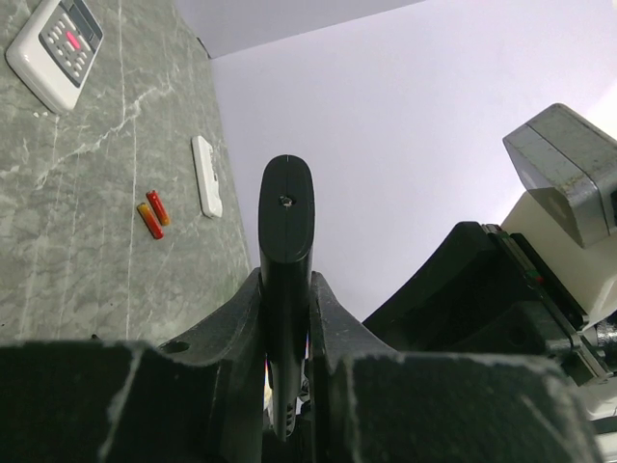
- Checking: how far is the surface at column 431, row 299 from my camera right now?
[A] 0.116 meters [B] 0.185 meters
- B
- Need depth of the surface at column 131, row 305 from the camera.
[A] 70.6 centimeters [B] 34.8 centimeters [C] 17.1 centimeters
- B
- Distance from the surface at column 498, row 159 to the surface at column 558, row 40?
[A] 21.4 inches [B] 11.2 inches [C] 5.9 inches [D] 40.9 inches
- B
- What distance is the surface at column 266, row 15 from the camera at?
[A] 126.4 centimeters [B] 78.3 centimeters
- B
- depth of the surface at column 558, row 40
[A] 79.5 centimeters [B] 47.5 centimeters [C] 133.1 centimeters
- A
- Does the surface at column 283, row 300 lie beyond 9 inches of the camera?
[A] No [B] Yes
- A
